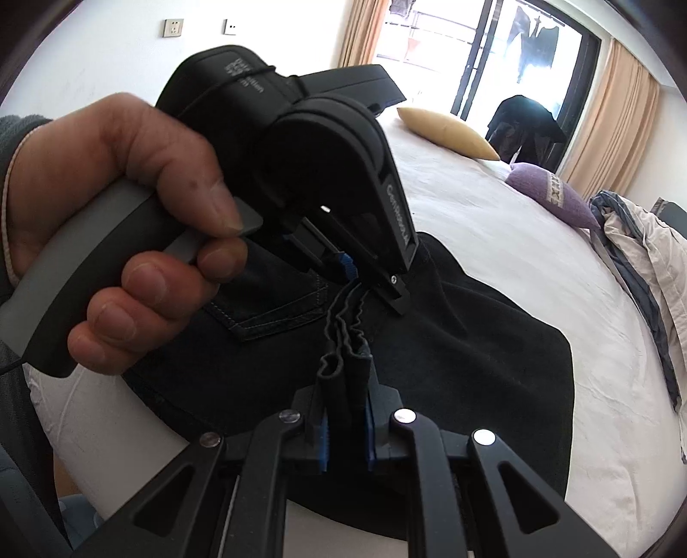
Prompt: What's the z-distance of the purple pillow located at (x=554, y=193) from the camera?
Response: 689 mm

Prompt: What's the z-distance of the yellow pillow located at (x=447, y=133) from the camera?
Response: 773 mm

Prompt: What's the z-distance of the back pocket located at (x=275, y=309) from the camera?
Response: 197 mm

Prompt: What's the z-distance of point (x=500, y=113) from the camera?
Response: 1393 mm

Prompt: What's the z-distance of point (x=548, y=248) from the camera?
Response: 462 mm

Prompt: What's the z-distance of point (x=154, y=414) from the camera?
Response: 134 mm

